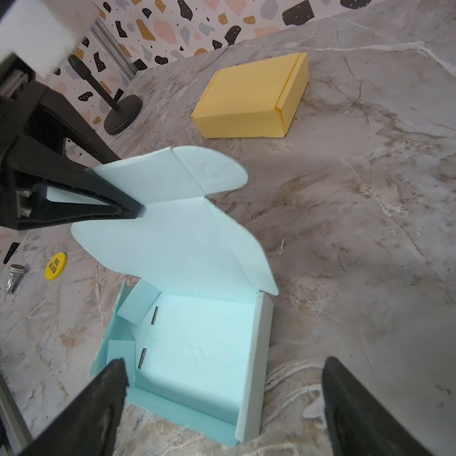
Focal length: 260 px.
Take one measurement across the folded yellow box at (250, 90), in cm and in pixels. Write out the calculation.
Real size ≈ 11.4 cm
Edge pixels: (250, 62), (250, 137)
Size in pixels = 137 - 62 = 75 px
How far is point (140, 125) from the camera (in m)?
0.579
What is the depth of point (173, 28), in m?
0.615
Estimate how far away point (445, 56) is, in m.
0.288
